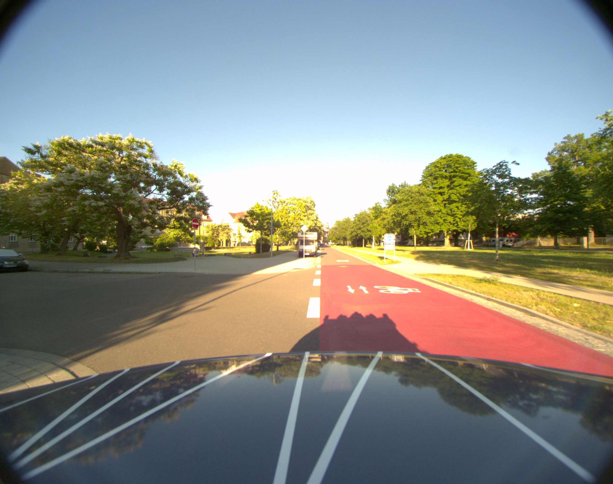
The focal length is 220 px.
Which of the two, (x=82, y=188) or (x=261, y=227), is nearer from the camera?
(x=82, y=188)

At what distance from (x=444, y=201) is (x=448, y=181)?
412cm

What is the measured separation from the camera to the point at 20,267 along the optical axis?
12.5 meters

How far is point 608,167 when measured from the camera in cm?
1809

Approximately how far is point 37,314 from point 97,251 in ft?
195

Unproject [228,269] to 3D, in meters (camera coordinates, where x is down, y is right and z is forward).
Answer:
(1.56, -4.85, 13.15)

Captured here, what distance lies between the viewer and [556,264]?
11.7 m

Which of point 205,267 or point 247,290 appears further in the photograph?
point 205,267

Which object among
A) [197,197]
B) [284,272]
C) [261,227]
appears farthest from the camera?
[261,227]

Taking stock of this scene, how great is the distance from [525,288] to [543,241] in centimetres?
6178

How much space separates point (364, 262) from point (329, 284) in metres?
10.3

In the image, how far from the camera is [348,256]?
24468 mm

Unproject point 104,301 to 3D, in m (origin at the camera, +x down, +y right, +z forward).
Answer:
(1.65, -5.83, 6.19)

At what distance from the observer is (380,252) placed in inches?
1174

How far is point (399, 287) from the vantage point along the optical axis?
24.4 feet

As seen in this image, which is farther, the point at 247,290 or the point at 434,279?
the point at 434,279

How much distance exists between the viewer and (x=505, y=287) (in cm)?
709

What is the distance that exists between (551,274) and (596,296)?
3460 millimetres

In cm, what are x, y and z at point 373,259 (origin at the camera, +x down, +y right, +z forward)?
(138, 618, 2020)

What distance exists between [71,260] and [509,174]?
1249 inches

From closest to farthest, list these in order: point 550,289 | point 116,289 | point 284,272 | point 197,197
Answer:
1. point 550,289
2. point 116,289
3. point 284,272
4. point 197,197

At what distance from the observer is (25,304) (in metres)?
6.01

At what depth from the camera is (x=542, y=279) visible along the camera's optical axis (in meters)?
8.19
